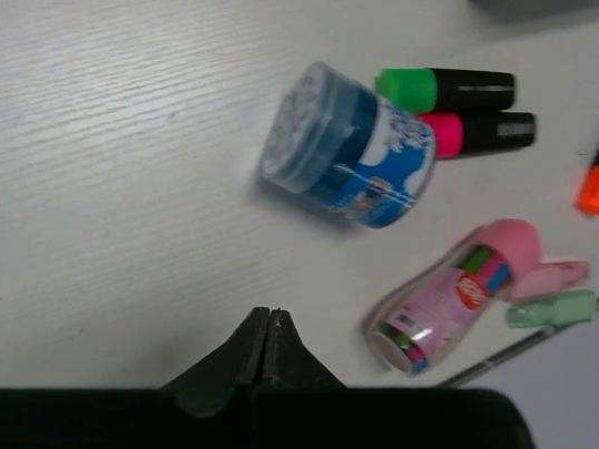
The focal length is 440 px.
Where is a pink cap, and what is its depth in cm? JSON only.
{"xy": [511, 237], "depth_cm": 28.1}
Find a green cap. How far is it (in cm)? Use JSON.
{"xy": [564, 309], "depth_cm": 34.1}
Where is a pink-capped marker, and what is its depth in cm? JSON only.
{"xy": [554, 277], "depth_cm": 33.3}
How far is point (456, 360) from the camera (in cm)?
32.4
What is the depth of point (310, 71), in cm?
22.1
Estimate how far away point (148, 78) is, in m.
0.225
